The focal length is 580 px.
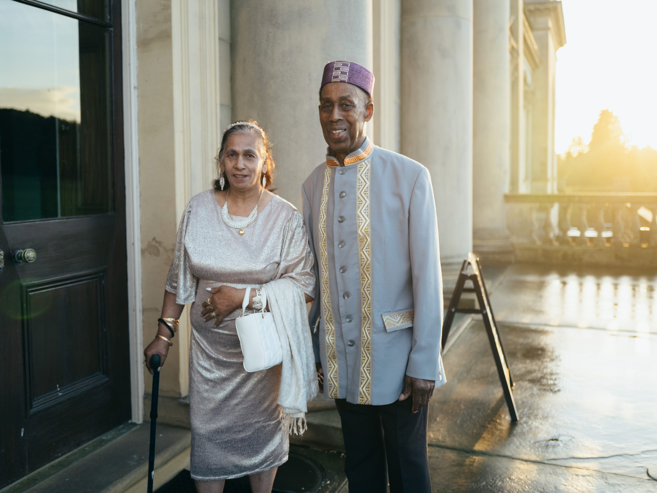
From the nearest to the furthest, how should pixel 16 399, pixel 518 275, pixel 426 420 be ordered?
1. pixel 426 420
2. pixel 16 399
3. pixel 518 275

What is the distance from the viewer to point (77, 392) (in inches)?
124

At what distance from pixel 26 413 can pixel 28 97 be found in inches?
62.1

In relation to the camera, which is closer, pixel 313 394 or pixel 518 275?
pixel 313 394

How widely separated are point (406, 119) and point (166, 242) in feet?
13.9

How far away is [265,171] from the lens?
2.50 metres

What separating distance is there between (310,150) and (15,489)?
7.82ft

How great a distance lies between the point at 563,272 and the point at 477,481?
761 cm

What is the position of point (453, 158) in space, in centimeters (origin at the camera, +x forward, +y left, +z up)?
(709, -151, 107)

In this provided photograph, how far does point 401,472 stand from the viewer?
220cm

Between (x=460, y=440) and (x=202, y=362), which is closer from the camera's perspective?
(x=202, y=362)

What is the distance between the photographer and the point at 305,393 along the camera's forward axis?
2.30m

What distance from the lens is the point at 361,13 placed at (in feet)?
12.1

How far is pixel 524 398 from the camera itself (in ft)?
13.8

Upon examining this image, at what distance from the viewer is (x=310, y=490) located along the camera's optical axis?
119 inches

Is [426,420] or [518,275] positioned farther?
[518,275]

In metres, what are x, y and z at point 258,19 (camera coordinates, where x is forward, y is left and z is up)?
(3.57, 0.43, 1.39)

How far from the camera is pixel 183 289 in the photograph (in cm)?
242

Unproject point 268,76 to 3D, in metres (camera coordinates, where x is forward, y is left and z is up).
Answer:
(3.56, 0.37, 1.04)

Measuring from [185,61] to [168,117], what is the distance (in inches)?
14.0

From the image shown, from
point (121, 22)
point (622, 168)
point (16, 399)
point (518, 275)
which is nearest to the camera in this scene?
point (16, 399)

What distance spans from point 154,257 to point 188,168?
1.86 feet

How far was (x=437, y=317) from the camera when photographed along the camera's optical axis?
6.87 ft
